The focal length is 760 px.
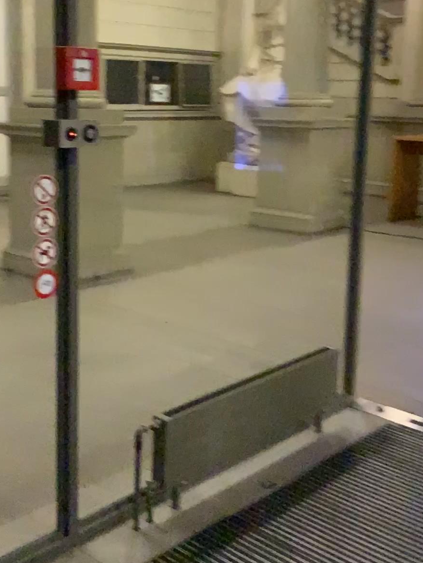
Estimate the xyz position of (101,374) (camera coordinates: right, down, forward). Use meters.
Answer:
(-0.62, 0.52, 4.35)

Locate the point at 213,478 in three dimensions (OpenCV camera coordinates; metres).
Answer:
(0.00, 0.79, 3.19)

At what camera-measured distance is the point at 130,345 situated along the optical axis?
15.8 ft

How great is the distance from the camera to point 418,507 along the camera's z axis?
10.3 feet

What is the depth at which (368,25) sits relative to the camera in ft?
12.1

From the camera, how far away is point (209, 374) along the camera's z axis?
4.64 meters

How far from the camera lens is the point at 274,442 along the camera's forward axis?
140 inches

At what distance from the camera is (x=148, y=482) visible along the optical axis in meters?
2.90

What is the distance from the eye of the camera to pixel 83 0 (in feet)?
7.86

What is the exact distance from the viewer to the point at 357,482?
3.32 m

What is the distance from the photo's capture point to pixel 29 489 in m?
3.10
